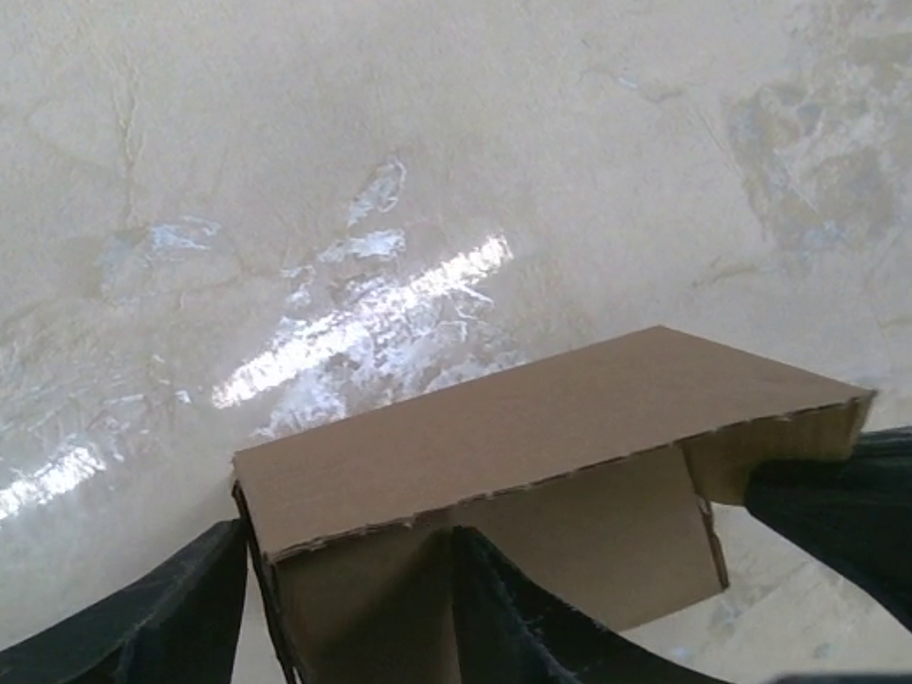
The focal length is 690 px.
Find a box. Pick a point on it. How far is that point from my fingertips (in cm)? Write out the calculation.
Where the fingertips would meet: pixel (347, 539), depth ≈ 14.8 cm
Box: pixel (590, 456), depth ≈ 11.7 cm
Ahead = object depth − fingertip depth = 11.7 − 14.8 = -3.1 cm
Right of the fingertips ≈ 4.3 cm
Down from the fingertips ≈ -1.9 cm
Total distance = √(ahead² + right² + down²) = √((-3.1)² + 4.3² + (-1.9)²) = 5.6 cm
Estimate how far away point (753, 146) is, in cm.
29.3
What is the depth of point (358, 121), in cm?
25.9
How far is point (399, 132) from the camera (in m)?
0.262
